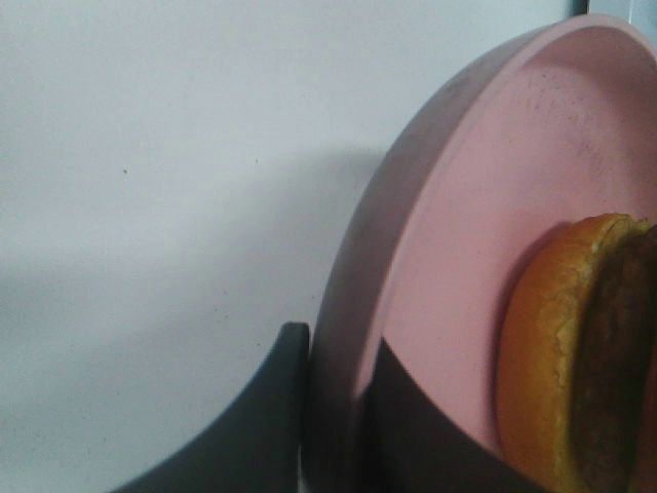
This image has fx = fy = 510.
So how far away from us is the surface at (196, 467) in this picture, in m?
0.063 meters
Q: distance between the surface at (196, 467) and the surface at (176, 126), in m?
0.178 meters
Is distance camera to the surface at (176, 126) smaller than 0.4 meters?
yes
Any idea how far the surface at (198, 471) is from the surface at (335, 384), in m?
0.034 meters
Work out whether the surface at (566, 427) or the surface at (16, 285) is the more distant one.
the surface at (16, 285)
